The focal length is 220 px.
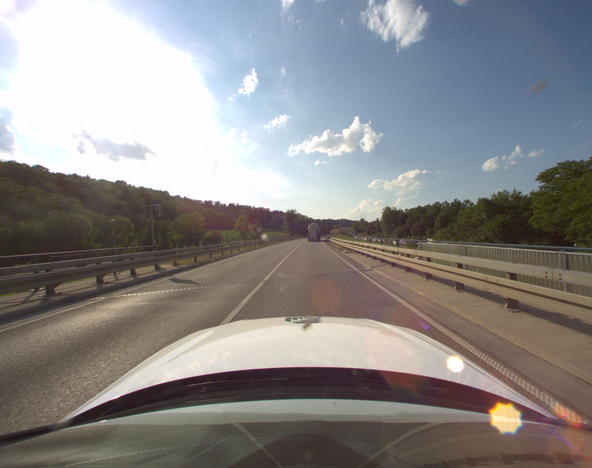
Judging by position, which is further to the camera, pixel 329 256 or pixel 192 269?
pixel 329 256

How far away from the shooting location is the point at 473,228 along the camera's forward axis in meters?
67.0

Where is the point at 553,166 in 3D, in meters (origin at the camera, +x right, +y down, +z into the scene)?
(46.10, -11.87, 40.24)

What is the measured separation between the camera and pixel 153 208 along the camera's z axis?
11165 millimetres

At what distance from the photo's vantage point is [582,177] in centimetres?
3464

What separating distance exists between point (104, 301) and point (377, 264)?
9.54 metres

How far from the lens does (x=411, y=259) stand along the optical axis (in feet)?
22.9

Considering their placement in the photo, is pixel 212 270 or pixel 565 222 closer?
pixel 212 270

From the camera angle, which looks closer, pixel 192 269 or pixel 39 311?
pixel 39 311

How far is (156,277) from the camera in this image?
27.2 ft

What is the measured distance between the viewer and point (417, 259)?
7.30 metres

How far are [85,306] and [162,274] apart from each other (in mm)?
3837

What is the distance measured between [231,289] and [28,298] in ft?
15.9

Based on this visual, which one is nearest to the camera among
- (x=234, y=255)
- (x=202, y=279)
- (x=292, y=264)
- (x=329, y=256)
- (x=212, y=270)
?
(x=202, y=279)

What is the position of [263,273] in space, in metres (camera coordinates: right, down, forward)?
(-1.49, 1.64, 9.01)

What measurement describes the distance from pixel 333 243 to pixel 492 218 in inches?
2084

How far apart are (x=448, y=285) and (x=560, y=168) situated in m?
55.0

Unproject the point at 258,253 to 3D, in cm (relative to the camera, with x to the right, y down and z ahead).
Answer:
(-350, 172, 1869)

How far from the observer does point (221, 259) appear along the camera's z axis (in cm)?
1414

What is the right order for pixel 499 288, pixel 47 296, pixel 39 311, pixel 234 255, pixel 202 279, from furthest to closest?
pixel 234 255 → pixel 202 279 → pixel 47 296 → pixel 39 311 → pixel 499 288

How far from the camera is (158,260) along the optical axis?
31.0ft

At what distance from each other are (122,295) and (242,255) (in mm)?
10673

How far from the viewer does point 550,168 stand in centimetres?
4086
